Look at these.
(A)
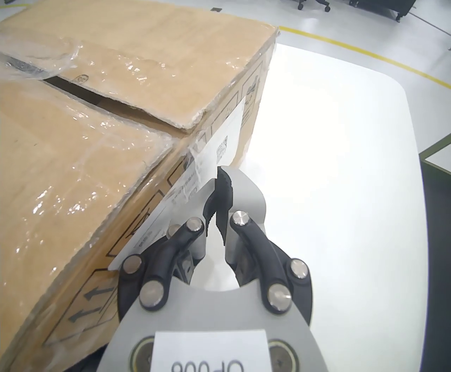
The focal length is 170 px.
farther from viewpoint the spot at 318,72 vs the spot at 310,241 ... spot at 318,72
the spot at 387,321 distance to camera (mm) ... 167
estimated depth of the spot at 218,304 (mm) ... 56
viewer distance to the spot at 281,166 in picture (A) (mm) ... 255
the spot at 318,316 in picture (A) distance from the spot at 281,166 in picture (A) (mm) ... 189
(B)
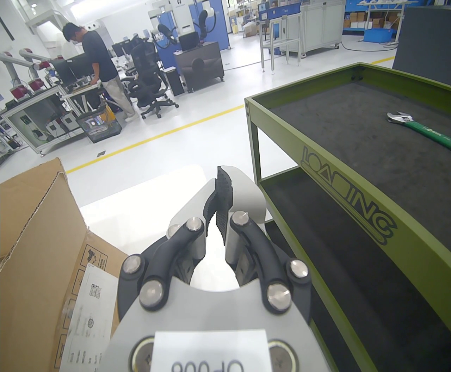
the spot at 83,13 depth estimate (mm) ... 3382
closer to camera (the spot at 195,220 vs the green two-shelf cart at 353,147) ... spot at 195,220
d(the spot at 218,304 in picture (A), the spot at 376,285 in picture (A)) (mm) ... 245
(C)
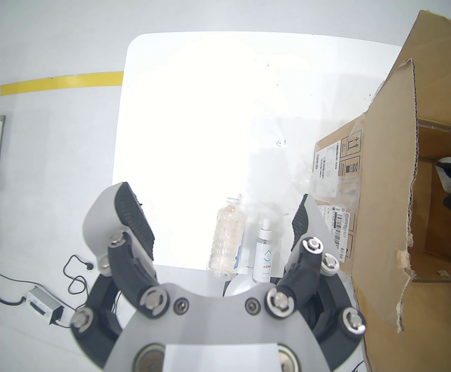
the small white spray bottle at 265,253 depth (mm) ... 355
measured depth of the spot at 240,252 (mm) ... 378
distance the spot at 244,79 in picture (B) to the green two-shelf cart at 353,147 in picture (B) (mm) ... 2985
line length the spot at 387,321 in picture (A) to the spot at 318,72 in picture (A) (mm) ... 444
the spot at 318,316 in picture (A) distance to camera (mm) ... 175
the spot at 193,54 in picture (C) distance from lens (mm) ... 415
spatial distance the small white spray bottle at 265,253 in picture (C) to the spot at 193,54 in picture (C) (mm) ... 510
